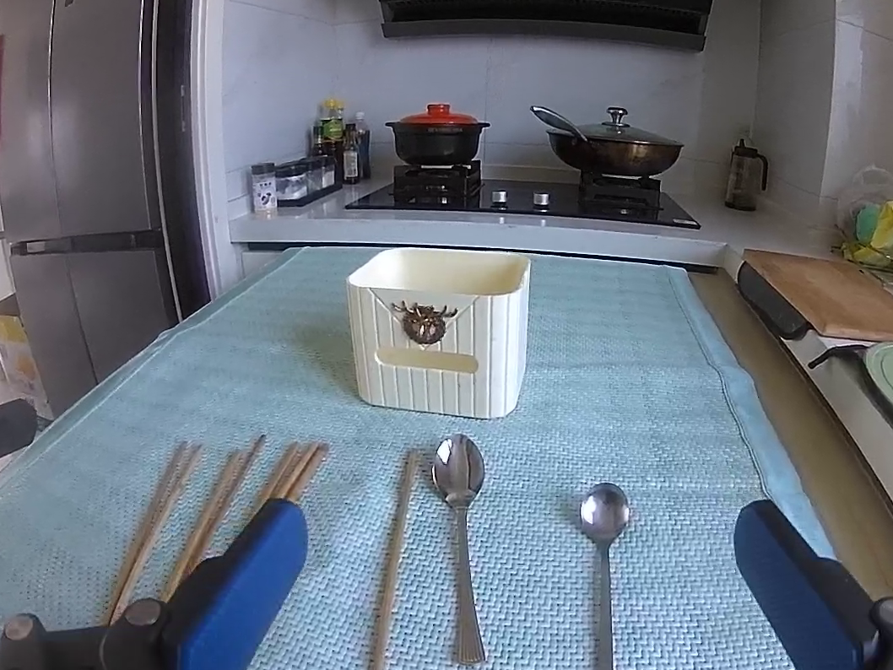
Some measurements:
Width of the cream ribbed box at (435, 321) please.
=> 0.161 m
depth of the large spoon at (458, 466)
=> 0.396 m
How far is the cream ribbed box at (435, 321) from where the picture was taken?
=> 0.442 m
